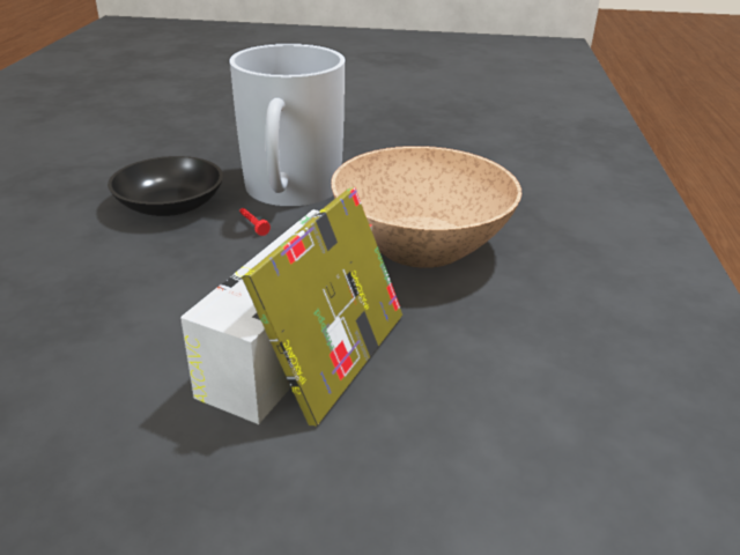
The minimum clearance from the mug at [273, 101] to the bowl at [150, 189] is 0.019 m.
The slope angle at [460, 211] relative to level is 48 degrees.
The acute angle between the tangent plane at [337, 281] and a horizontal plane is 67 degrees.
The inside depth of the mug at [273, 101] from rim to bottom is 0.110 m.
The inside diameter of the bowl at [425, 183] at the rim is 0.134 m.
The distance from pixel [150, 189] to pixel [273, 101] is 0.152 m.
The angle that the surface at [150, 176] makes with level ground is 47 degrees.
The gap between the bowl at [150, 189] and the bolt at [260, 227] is 0.026 m.
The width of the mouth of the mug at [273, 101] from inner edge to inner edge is 0.087 m.
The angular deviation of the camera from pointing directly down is 57 degrees.
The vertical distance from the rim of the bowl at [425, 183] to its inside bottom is 0.047 m.
